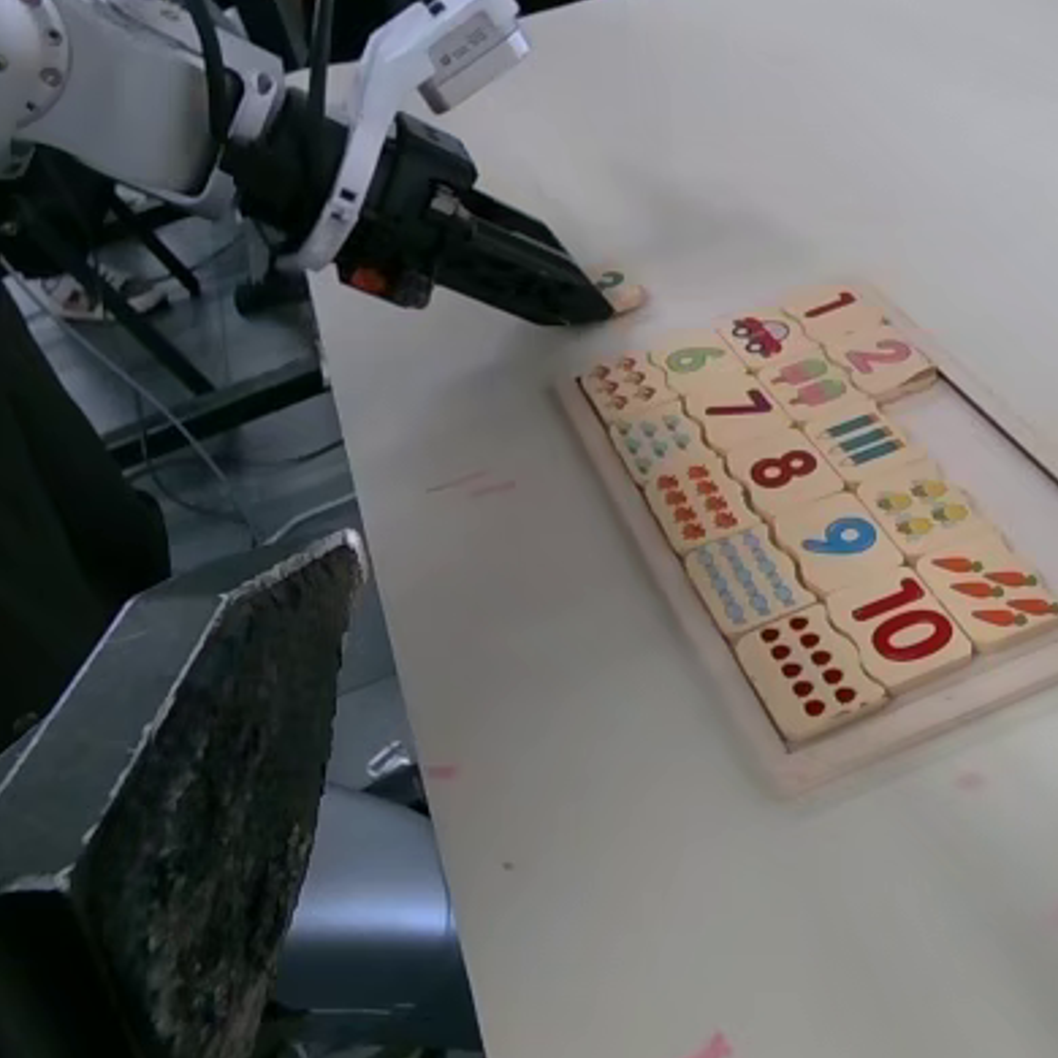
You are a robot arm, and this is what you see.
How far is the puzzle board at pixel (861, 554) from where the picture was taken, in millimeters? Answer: 303 mm
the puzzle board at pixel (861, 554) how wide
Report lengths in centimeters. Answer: 12.0 cm
